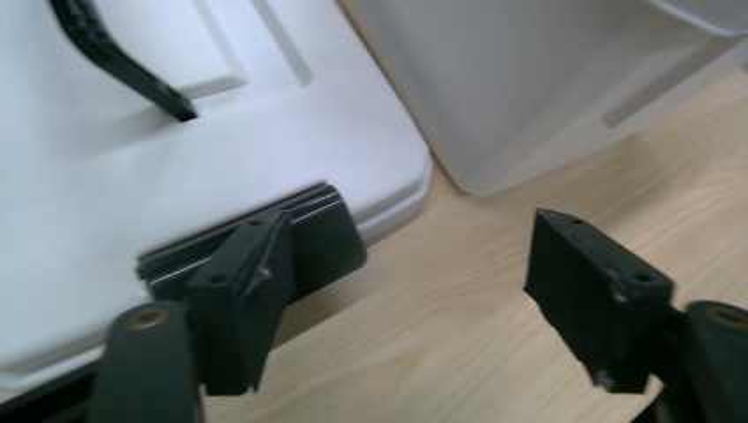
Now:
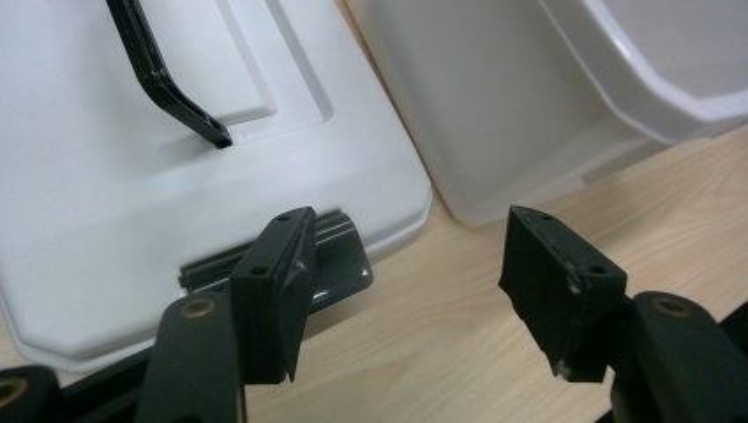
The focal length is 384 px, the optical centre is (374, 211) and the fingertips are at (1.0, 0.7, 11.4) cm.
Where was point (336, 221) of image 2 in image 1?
[320, 193]
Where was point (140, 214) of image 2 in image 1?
[89, 198]
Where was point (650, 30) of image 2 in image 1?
out of view
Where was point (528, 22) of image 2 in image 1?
out of view
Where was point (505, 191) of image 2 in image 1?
[509, 148]
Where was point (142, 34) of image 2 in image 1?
out of view
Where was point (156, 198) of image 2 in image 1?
[106, 180]
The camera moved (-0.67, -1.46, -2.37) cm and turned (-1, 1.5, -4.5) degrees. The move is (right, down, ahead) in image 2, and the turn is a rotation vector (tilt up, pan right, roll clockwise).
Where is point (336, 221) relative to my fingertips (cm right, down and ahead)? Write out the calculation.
Match in image 1: (320, 193)
Lens distortion: small
With the camera's turn undone = (320, 193) rotated by (1, -1.5, 4.5) degrees = (312, 182)
Parallax in y = 182 - 221 = -39 px
Pixels from centre = 182 - 211 = -29 px
Depth = (focal length * move down - pixels from centre * move ahead) / parallax = (384 * (-1.46) - (-29) * (-2.37)) / (-39) = (-560.64 - 68.73) / (-39) = -629.37 / (-39) = 16.1 cm
Right of the camera = (x - centre x) * depth / focal length = (336 - 374) * 16.1 / 384 = -1.6 cm
Down from the camera = (y - centre y) * depth / focal length = (221 - 211) * 16.1 / 384 = 0.4 cm
From the fingertips = (right, down, depth) - fingertips = (-1.6, 0.4, 16.1) - (1.0, 0.7, 11.4) = (-2.6, -0.3, 4.7) cm
Between the fingers? no
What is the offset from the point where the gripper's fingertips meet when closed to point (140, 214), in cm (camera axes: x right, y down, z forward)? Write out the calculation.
Match in image 1: (89, 198)
Lens distortion: small
With the camera's turn undone = (89, 198) rotated by (1, -1.5, 4.5) degrees = (75, 168)
Parallax in x = 75 - 140 = -65 px
Pixels from centre = 75 - 374 = -299 px
Depth = (focal length * move right - pixels from centre * move ahead) / parallax = (384 * (-0.67) - (-299) * (-2.37)) / (-65) = (-257.28 - 708.63) / (-65) = -965.91 / (-65) = 14.9 cm
Right of the camera = (x - centre x) * depth / focal length = (140 - 374) * 14.9 / 384 = -9.1 cm
Down from the camera = (y - centre y) * depth / focal length = (214 - 211) * 14.9 / 384 = 0.1 cm
From the fingertips = (right, down, depth) - fingertips = (-9.1, 0.1, 14.9) - (1.0, 0.7, 11.4) = (-10.1, -0.6, 3.5) cm
Between the fingers? no
